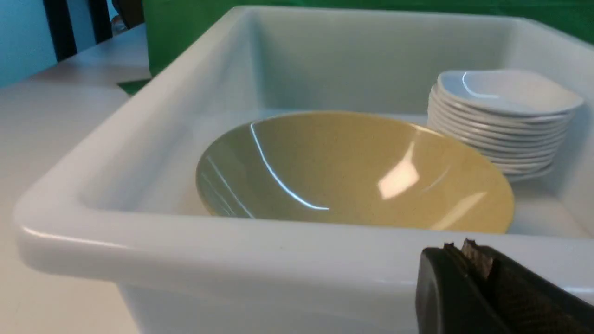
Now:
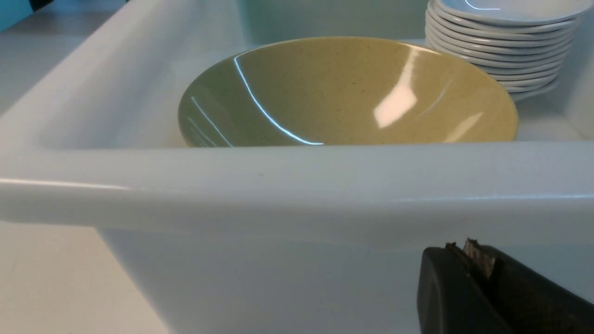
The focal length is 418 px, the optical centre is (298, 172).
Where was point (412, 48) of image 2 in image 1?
[416, 128]
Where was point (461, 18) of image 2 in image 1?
[462, 104]
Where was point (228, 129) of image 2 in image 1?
[240, 190]
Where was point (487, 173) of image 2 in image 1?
hidden
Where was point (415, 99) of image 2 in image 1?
[417, 175]
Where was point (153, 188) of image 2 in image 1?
[185, 250]
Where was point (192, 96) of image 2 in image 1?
[208, 156]
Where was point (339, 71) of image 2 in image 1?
[347, 142]
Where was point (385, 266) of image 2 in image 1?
out of view
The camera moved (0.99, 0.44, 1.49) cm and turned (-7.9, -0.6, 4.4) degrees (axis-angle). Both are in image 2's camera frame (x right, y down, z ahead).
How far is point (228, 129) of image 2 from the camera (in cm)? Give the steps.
Same point in image 1: (240, 190)
Lens distortion: small
Corrected for the turn = (240, 190) rotated by (7.9, 0.6, -4.4) degrees = (244, 137)
Parallax in x = 244 - 228 = 16 px
Pixels from centre = 244 - 298 = -54 px
Depth = (focal length * move right - pixels from centre * move ahead) / parallax = (418 * 0.99 - (-54) * 1.49) / 16 = (413.82 - (-80.46)) / 16 = 494.28 / 16 = 30.9 cm
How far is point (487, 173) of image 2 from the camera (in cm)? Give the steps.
Same point in image 1: hidden, so can't triangulate
Depth by eye ~ 13.2 cm
